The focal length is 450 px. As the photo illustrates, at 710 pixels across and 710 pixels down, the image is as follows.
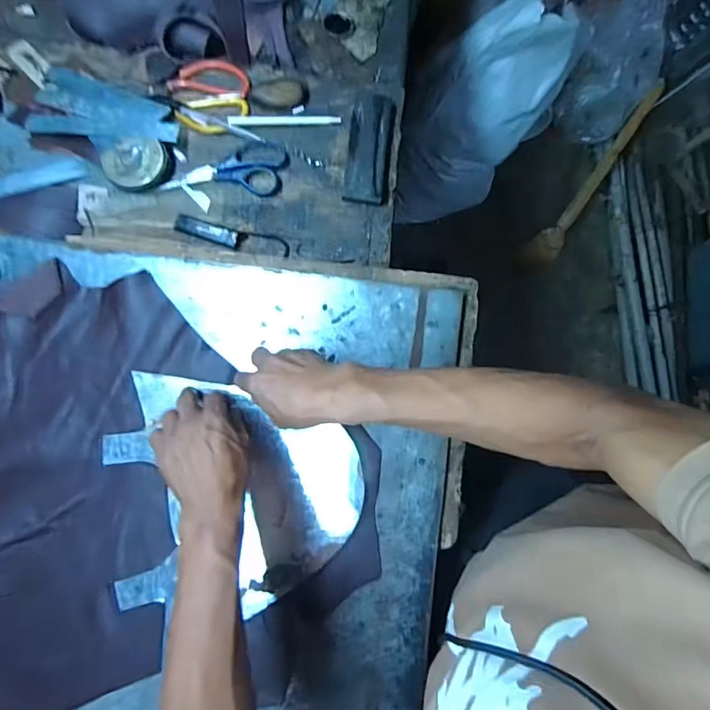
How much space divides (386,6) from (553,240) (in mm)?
1009

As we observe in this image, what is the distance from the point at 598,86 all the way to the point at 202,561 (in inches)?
60.51

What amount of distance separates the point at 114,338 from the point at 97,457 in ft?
0.44

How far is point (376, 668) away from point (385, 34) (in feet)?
2.65

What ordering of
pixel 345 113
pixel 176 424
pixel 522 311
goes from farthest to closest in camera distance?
pixel 522 311 > pixel 345 113 > pixel 176 424

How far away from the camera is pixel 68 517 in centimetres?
54.3

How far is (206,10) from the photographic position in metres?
0.60

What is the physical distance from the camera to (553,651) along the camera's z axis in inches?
10.49

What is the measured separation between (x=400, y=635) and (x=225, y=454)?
28.7 cm

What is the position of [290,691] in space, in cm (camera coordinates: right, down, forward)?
(-6.5, 35.9, 52.2)

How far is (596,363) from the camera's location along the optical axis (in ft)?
4.90

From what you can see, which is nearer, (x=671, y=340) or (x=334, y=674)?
(x=334, y=674)

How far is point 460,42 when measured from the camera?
36.63 inches

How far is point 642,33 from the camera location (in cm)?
116.2

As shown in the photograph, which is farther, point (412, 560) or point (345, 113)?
point (345, 113)

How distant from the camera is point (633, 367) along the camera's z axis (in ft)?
4.68

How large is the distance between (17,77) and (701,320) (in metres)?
1.70

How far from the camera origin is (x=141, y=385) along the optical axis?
1.780ft

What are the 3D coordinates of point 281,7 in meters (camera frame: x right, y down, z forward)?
(-0.103, -0.499, 0.624)

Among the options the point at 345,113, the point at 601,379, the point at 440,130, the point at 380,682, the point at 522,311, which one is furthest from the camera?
the point at 601,379

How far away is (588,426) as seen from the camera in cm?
31.7

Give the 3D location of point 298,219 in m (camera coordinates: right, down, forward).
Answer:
(-0.071, -0.177, 0.581)

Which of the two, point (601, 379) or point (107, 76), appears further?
point (601, 379)
